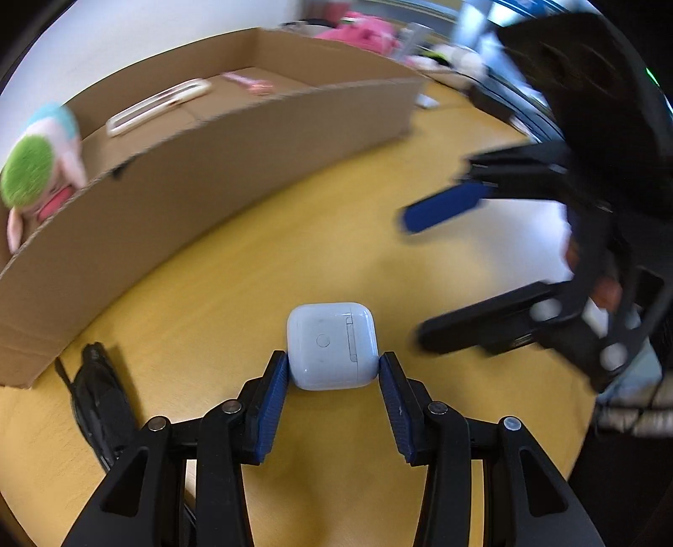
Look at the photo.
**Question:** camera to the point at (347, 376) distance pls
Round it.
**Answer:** 0.11 meters

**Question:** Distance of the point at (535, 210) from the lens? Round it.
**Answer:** 0.24 meters

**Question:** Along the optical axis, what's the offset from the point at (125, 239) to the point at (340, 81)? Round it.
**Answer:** 0.14 meters

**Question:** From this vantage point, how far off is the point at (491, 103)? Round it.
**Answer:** 0.36 meters

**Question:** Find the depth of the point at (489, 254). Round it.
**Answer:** 0.19 meters

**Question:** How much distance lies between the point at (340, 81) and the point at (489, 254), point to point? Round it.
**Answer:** 0.26 meters

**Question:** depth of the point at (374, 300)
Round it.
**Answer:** 0.16 meters

